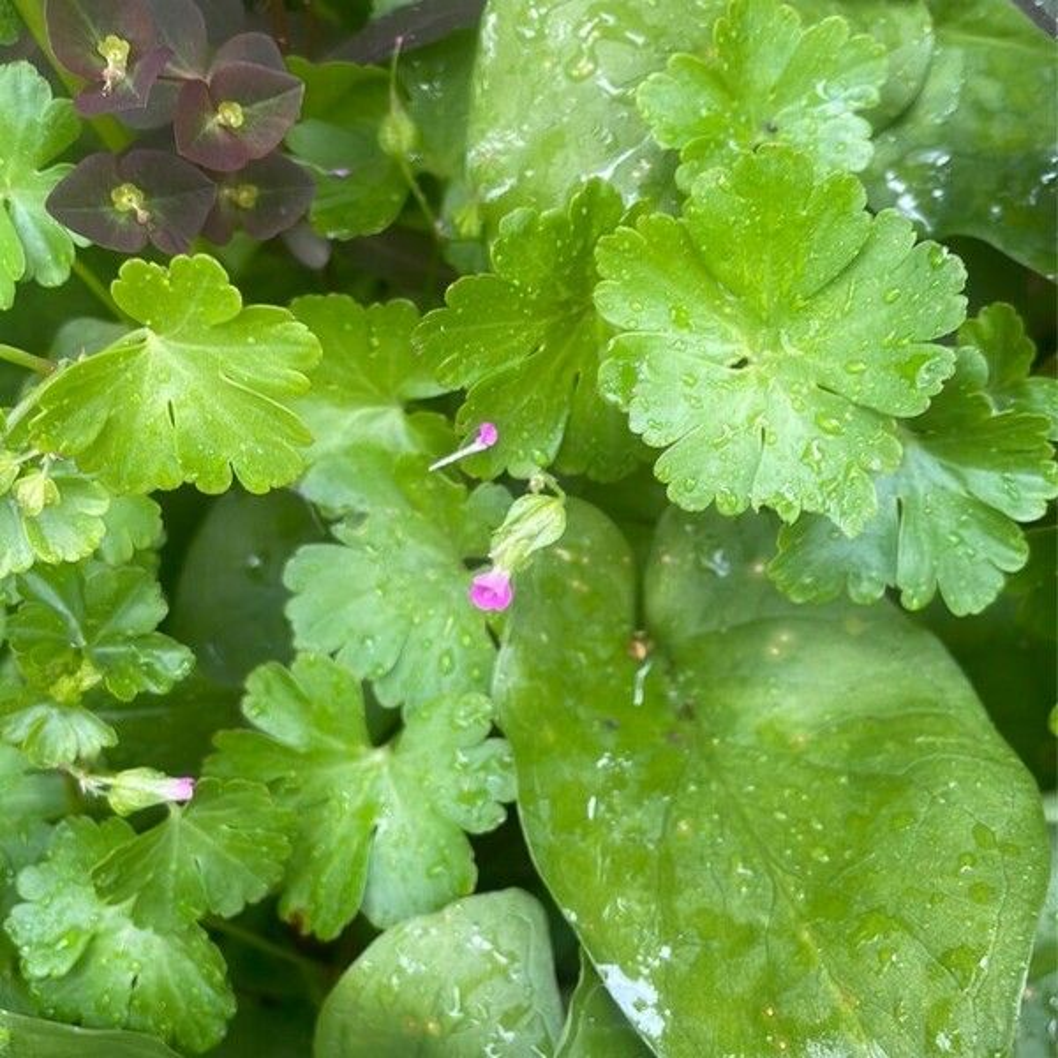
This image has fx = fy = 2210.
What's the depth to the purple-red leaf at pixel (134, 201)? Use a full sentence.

The purple-red leaf at pixel (134, 201) is at a depth of 25.9 cm.

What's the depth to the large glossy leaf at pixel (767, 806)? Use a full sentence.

The large glossy leaf at pixel (767, 806) is at a depth of 26.6 cm.

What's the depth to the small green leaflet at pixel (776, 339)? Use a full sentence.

The small green leaflet at pixel (776, 339) is at a depth of 24.9 cm.

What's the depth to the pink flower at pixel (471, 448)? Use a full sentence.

The pink flower at pixel (471, 448) is at a depth of 25.6 cm.

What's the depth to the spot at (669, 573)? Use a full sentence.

The spot at (669, 573) is at a depth of 28.1 cm.

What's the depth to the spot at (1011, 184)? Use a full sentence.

The spot at (1011, 184) is at a depth of 28.1 cm.

